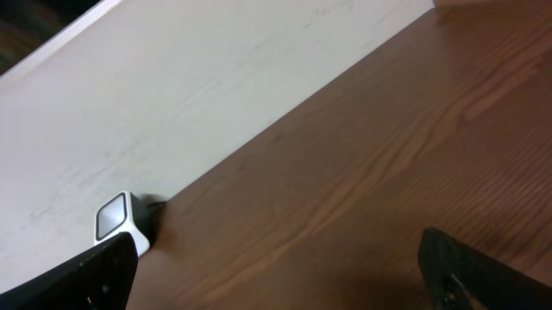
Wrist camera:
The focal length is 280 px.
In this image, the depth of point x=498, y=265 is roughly 6.7 centimetres.
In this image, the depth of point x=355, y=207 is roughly 31.4 centimetres.
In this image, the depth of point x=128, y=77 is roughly 51.8 centimetres.
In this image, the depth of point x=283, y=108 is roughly 61.5 centimetres.
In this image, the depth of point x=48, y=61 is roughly 48.1 centimetres.
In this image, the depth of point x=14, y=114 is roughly 49.6 centimetres.
